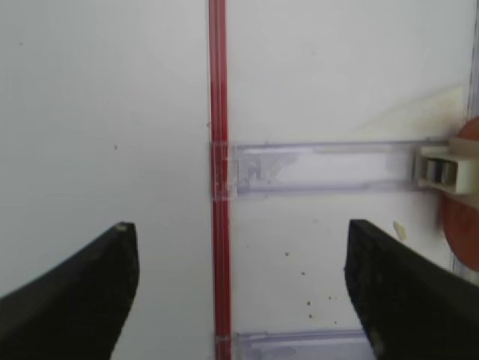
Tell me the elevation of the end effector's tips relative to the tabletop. 0.120 m
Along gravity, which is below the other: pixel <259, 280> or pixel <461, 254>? Pixel <259, 280>
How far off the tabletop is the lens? 0.233 m
